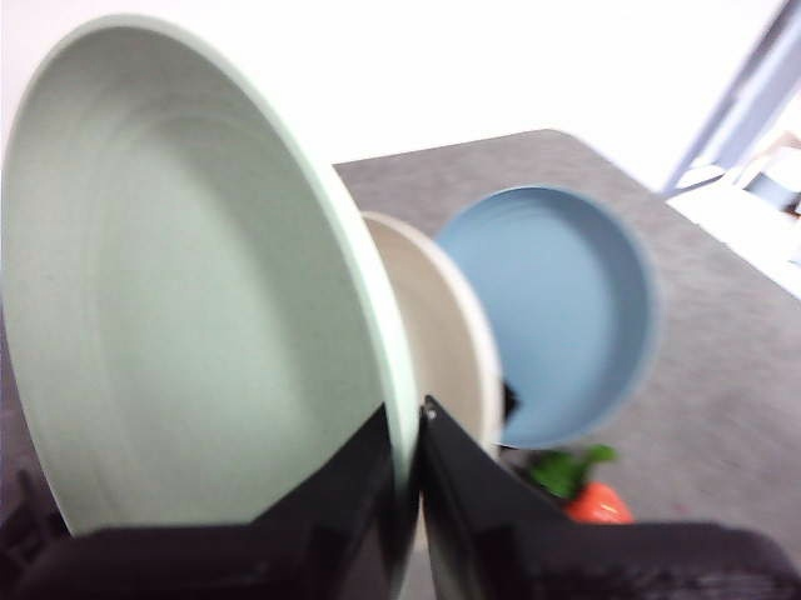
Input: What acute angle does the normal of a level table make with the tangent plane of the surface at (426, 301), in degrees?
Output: 10 deg
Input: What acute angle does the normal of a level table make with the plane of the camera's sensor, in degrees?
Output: 42 deg
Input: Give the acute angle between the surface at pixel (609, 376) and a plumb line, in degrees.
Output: 20 deg
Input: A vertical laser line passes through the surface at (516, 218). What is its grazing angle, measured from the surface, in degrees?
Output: 21 deg
